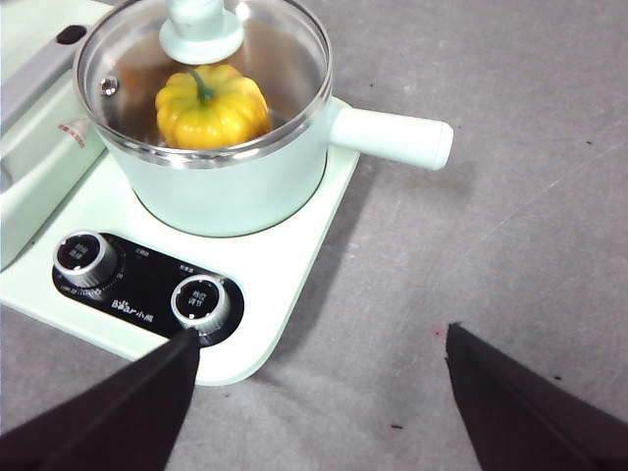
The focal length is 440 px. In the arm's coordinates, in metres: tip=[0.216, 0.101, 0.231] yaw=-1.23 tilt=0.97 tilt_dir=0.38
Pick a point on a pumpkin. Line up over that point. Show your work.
Pumpkin: pixel (212, 106)
Where the gripper would land: (334, 456)
Gap right in the picture ≈ -0.082 m
Gap up in the picture ≈ 0.204 m
Picture right, in the arm's axes = (cos(yaw), sin(yaw)) = (cos(-1.23), sin(-1.23)) = (0.334, -0.942)
Picture up, in the arm's axes = (-sin(yaw), cos(yaw)) = (0.942, 0.334)
Move = gap right × picture right + gap up × picture up = -0.082 × (0.334, -0.942) + 0.204 × (0.942, 0.334) = (0.165, 0.145) m
Goal = tip + move = (0.216, 0.101) + (0.165, 0.145) = (0.381, 0.246) m
Distance to move = √(0.165² + 0.145²) = 0.220 m
Already lined up (within 0.02 m)? 0.220 ≥ 0.02, so no
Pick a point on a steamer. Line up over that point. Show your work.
Steamer: pixel (236, 185)
Where the gripper would land: (334, 456)
Gap right in the picture ≈ -0.056 m
Gap up in the picture ≈ 0.129 m
Picture right, in the arm's axes = (cos(yaw), sin(yaw)) = (cos(-1.23), sin(-1.23)) = (0.334, -0.942)
Picture up, in the arm's axes = (-sin(yaw), cos(yaw)) = (0.942, 0.334)
Move = gap right × picture right + gap up × picture up = -0.056 × (0.334, -0.942) + 0.129 × (0.942, 0.334) = (0.103, 0.096) m
Goal = tip + move = (0.216, 0.101) + (0.103, 0.096) = (0.319, 0.197) m
Distance to move = √(0.103² + 0.096²) = 0.141 m
Already lined up (within 0.02 m)? 0.141 ≥ 0.02, so no
